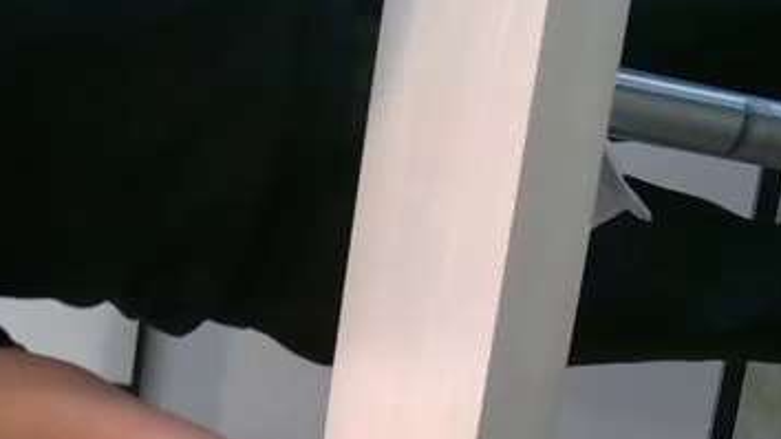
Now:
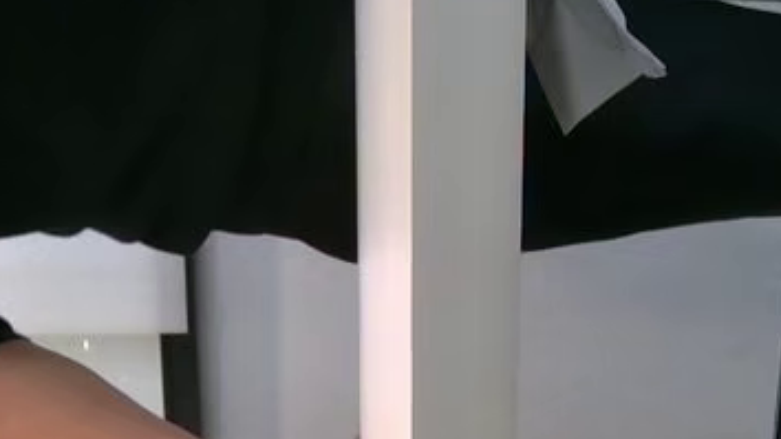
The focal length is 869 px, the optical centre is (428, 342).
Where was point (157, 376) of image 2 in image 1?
hidden
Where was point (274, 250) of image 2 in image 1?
hidden
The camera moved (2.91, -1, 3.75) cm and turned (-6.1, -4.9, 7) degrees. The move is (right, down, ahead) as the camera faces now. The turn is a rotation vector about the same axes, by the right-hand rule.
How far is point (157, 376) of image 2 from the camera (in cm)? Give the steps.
Same point in image 1: hidden, so can't triangulate
Estimated depth ≈ 130.5 cm
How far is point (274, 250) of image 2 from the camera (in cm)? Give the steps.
Same point in image 1: hidden, so can't triangulate
Estimated depth ≈ 128.5 cm
